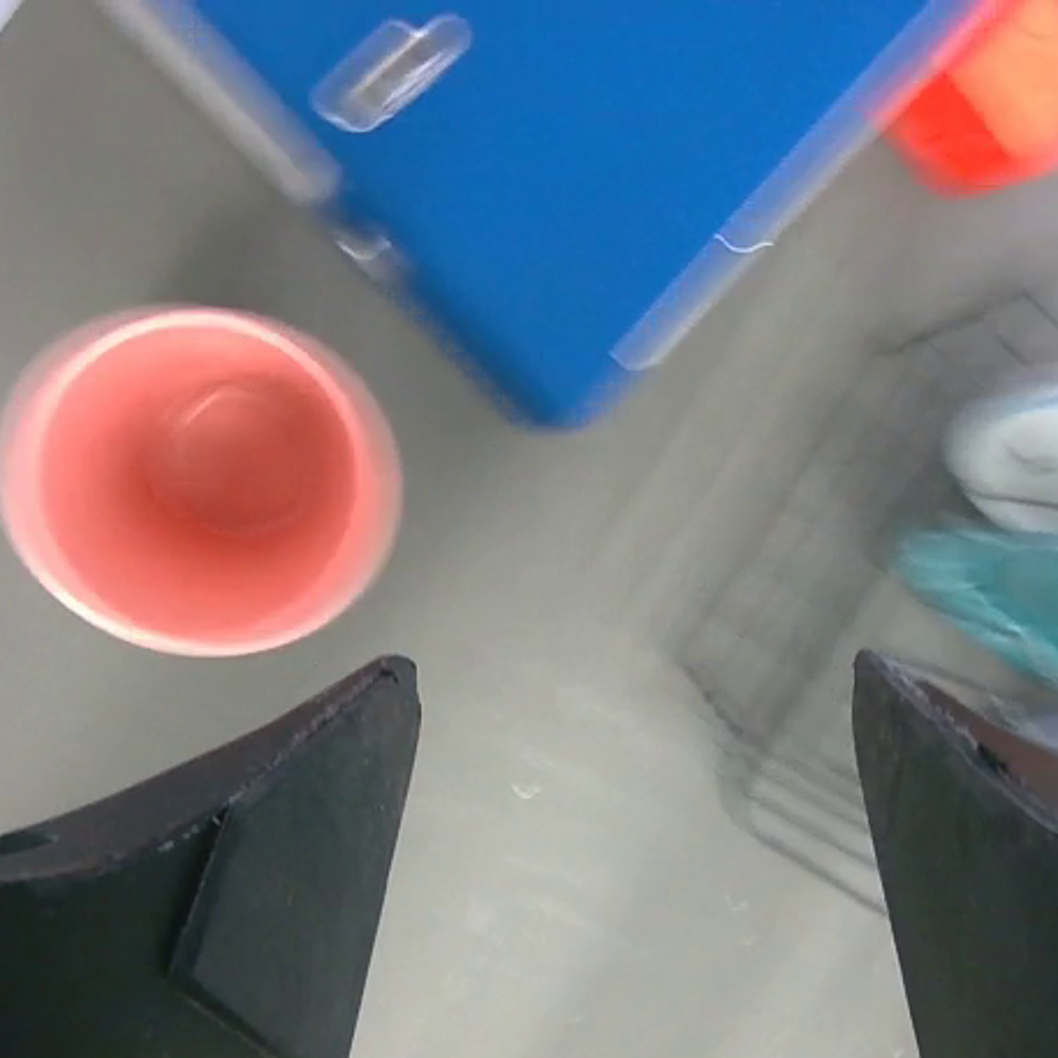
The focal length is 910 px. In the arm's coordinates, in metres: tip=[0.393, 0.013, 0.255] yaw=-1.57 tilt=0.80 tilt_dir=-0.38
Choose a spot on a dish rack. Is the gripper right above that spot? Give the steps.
Dish rack: at (811, 596)
Going straight down, the gripper lands at: (432, 528)
Gap right in the picture: about 0.179 m
Gap up in the picture: about -0.041 m
Picture right, in the arm's axes = (cos(yaw), sin(yaw)) = (cos(-1.57), sin(-1.57)) = (0.001, -1.000)
Picture up, in the arm's axes = (-sin(yaw), cos(yaw)) = (1.000, 0.001)
Move = gap right * picture right + gap up * picture up = 0.179 * (0.001, -1.000) + (-0.041) * (1.000, 0.001) = (-0.041, -0.179) m
Target = tip + move = (0.393, 0.013) + (-0.041, -0.179) = (0.352, -0.166) m
Distance to move = sqrt((-0.041)^2 + (-0.179)^2) = 0.184 m
Lined up (within 0.02 m)? 0.184 >= 0.02, so no
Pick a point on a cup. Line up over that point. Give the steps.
Cup: at (200, 475)
Going straight down, the gripper lands at: (432, 528)
Gap right in the picture: about -0.086 m
Gap up in the picture: about 0.024 m
Picture right, in the arm's axes = (cos(yaw), sin(yaw)) = (cos(-1.57), sin(-1.57)) = (0.001, -1.000)
Picture up, in the arm's axes = (-sin(yaw), cos(yaw)) = (1.000, 0.001)
Move = gap right * picture right + gap up * picture up = -0.086 * (0.001, -1.000) + 0.024 * (1.000, 0.001) = (0.024, 0.086) m
Target = tip + move = (0.393, 0.013) + (0.024, 0.086) = (0.417, 0.099) m
Distance to move = sqrt(0.024^2 + 0.086^2) = 0.089 m
Already lined up (within 0.02 m)? 0.089 >= 0.02, so no
